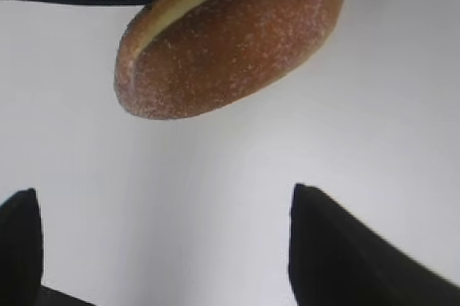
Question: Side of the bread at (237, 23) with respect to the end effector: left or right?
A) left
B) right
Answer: B

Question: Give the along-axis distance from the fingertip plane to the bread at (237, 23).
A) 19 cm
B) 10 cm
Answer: B

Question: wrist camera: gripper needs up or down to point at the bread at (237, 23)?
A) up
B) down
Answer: A

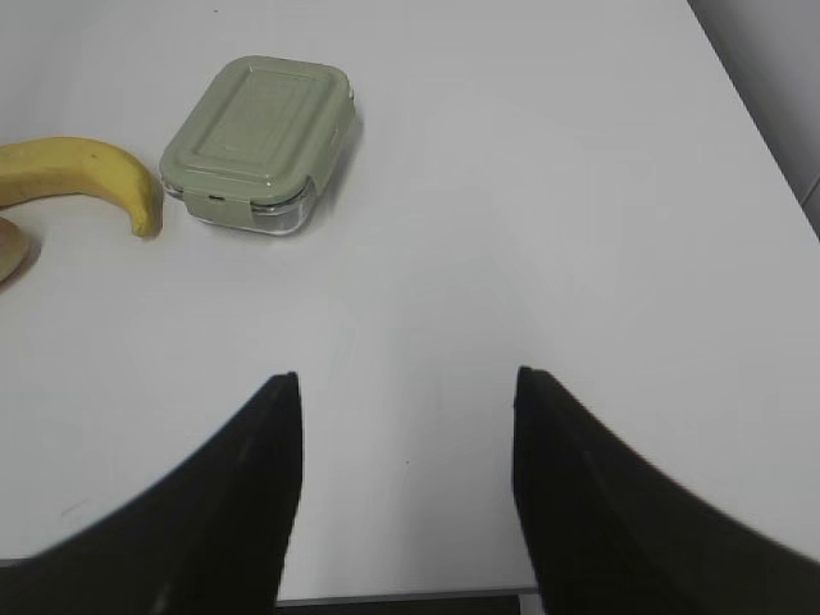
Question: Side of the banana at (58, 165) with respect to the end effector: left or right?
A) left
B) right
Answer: A

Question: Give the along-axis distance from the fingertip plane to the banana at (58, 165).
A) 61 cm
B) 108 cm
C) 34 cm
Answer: C

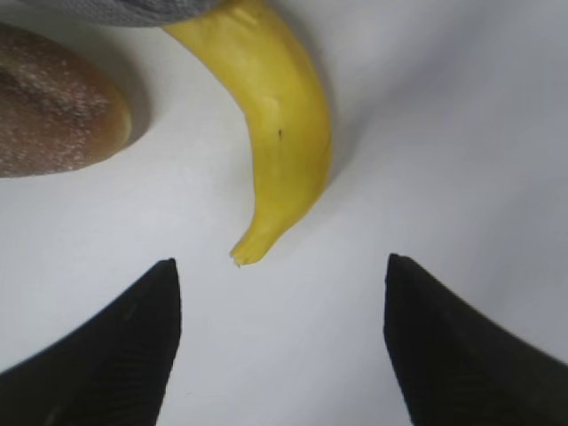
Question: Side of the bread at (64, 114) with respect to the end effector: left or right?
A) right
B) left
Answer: B

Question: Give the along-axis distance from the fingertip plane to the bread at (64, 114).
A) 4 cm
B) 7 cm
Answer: B

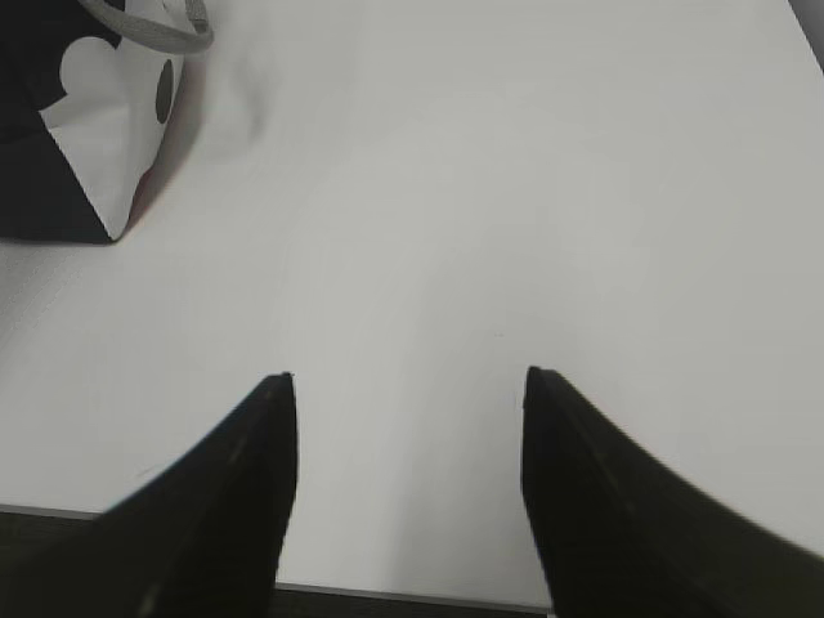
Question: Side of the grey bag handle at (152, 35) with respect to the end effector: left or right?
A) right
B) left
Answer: B

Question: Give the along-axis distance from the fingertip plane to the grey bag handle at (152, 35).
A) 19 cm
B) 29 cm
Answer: B

